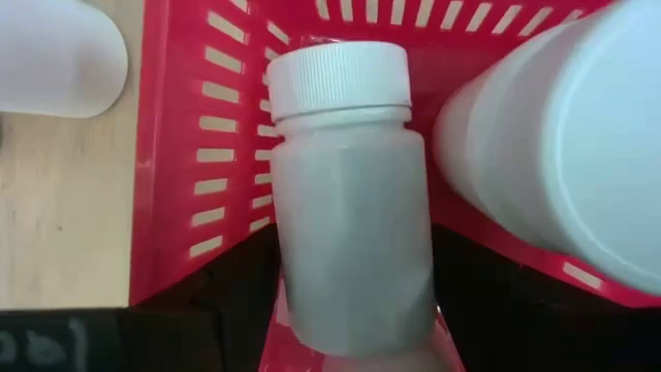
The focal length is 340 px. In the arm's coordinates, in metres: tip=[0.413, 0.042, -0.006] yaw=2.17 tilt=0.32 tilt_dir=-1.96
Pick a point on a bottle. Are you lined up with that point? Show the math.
Bottle: pixel (346, 195)
Where the gripper would land: (361, 240)
Error right in the image ~ -0.001 m
Error up in the image ~ 0.019 m
Image right, in the arm's axes = (cos(yaw), sin(yaw)) = (cos(2.17), sin(2.17)) = (-0.564, 0.826)
Image up, in the arm's axes = (-sin(yaw), cos(yaw)) = (-0.826, -0.564)
Move = error right * image right + error up * image up = -0.001 * (-0.564, 0.826) + 0.019 * (-0.826, -0.564) = (-0.015, -0.012) m
New position = tip + move = (0.413, 0.042) + (-0.015, -0.012) = (0.398, 0.030) m
Length of the move = sqrt((-0.015)**2 + (-0.012)**2) = 0.019 m
Lined up (within 0.02 m)? 0.019 < 0.02, so yes
